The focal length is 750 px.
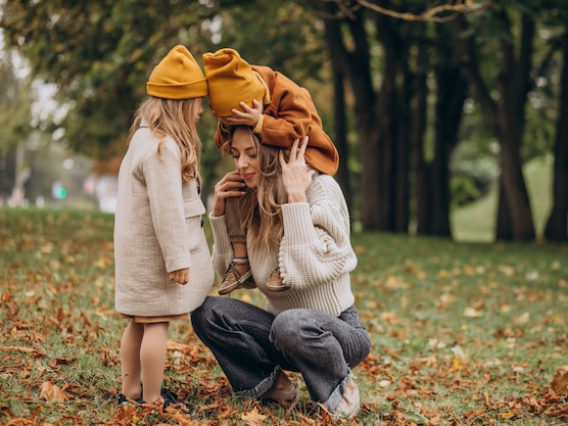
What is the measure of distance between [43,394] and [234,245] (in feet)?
4.03

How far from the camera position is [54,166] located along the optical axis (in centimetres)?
6479

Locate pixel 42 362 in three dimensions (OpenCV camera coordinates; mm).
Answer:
(-1368, 845, 4252)

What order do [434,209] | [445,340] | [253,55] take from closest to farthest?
[445,340], [253,55], [434,209]

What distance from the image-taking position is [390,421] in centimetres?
416

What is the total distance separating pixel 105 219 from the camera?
15300 millimetres

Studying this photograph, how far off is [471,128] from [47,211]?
12.9m

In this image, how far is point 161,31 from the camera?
38.7ft

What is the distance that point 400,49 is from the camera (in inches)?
619

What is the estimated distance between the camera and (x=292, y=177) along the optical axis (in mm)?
3848

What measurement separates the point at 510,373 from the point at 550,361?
0.50 meters

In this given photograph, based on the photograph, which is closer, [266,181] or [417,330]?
[266,181]

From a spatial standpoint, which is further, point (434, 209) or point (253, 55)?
point (434, 209)

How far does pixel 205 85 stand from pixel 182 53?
19 centimetres

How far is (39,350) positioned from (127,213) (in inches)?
49.4

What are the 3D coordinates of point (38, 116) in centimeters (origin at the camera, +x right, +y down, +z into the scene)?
(-606, -237, 1851)

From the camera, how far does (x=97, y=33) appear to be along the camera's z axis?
11.9 m

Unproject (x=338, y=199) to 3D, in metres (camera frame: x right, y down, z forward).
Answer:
(0.29, -0.07, 4.04)

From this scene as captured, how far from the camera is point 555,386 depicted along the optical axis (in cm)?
482

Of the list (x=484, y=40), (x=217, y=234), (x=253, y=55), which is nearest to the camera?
(x=217, y=234)

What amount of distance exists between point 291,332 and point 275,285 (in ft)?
0.87

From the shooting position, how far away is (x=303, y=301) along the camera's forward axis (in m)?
3.99

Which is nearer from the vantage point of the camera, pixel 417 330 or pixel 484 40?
pixel 417 330
